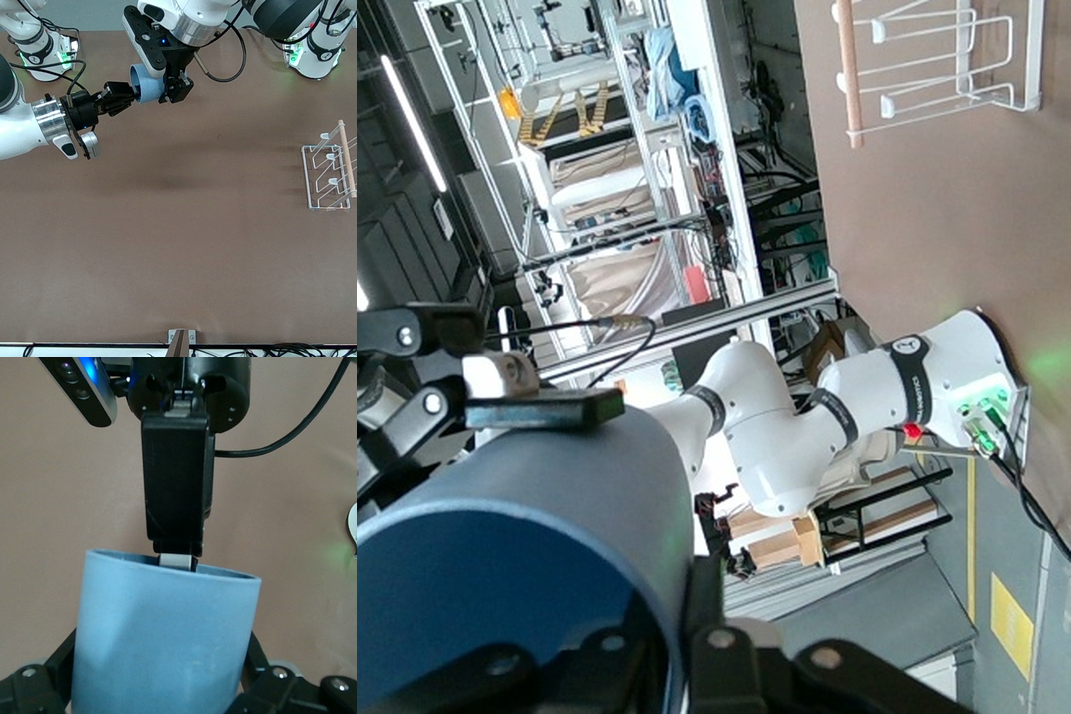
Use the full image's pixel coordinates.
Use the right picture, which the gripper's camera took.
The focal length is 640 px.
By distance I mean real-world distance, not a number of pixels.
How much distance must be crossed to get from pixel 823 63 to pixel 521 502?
4.228 feet

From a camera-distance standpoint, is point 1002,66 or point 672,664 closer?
point 672,664

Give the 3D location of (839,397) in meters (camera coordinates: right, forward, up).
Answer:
(0.170, 0.859, -0.054)

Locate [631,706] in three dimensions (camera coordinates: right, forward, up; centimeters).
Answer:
(-1.4, 10.4, -5.8)

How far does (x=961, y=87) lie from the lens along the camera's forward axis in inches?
29.98

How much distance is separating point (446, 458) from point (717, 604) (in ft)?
0.396

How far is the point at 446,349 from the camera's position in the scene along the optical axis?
205 millimetres

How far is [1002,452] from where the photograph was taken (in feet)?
2.895

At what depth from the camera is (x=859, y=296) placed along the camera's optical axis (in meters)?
1.449

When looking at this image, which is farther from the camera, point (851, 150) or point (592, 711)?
point (851, 150)

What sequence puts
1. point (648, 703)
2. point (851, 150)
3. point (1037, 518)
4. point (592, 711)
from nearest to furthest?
point (592, 711) < point (648, 703) < point (1037, 518) < point (851, 150)

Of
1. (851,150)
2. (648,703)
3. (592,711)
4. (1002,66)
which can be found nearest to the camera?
(592,711)

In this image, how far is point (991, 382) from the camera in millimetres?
841

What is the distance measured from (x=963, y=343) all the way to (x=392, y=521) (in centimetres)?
84.2

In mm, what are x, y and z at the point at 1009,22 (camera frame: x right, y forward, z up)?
(310, 654, 351)

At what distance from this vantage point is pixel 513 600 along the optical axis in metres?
0.173

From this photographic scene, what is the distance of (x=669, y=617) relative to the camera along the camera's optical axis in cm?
12.3

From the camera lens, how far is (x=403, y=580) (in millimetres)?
148

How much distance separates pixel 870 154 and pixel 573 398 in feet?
3.569

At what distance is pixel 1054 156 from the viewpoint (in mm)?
655

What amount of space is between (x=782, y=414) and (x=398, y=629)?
0.731m

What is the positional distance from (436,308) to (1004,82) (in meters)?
0.690

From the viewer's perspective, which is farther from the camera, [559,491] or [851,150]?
[851,150]
